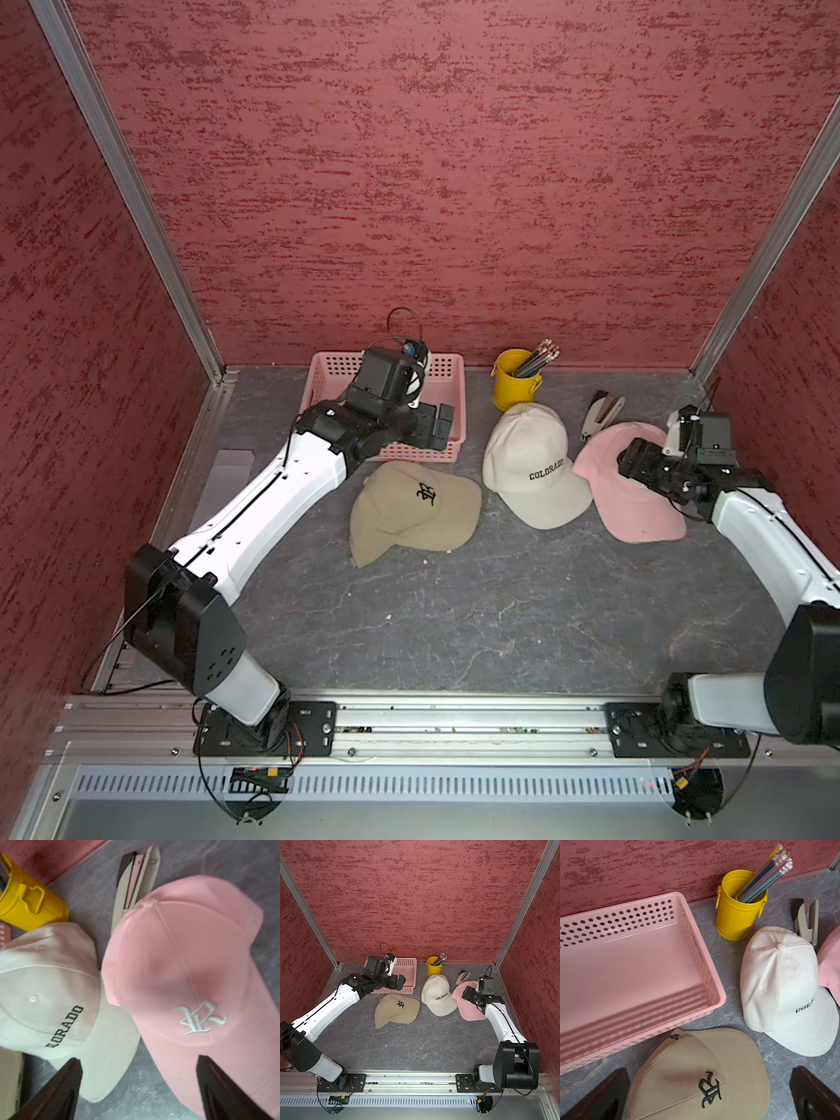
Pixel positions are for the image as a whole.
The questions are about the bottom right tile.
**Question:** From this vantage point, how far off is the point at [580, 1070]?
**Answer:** 31.5 centimeters

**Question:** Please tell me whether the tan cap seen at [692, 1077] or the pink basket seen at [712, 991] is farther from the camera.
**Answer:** The pink basket

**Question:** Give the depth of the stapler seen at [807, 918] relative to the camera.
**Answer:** 44.3 centimeters

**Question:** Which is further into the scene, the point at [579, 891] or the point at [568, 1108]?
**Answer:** The point at [579, 891]

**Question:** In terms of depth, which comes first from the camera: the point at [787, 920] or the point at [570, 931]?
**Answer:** The point at [570, 931]

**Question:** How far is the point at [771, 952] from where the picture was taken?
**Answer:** 29.4 centimeters

